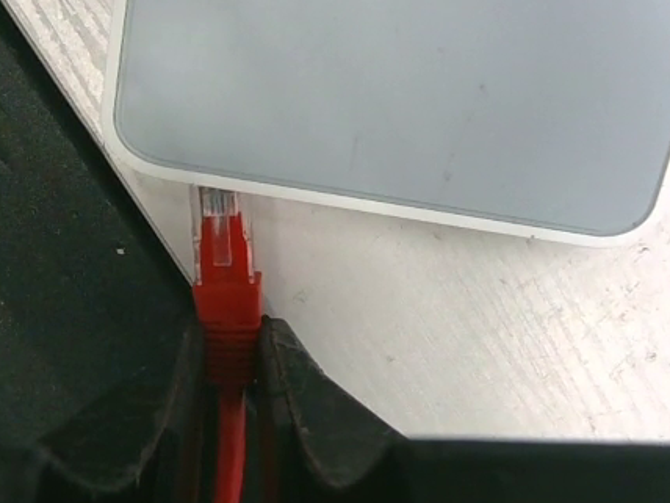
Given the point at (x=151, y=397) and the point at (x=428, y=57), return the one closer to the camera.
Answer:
point at (x=151, y=397)
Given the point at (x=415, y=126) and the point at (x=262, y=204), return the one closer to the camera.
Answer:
point at (x=415, y=126)
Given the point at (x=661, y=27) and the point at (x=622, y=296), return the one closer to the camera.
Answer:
point at (x=661, y=27)
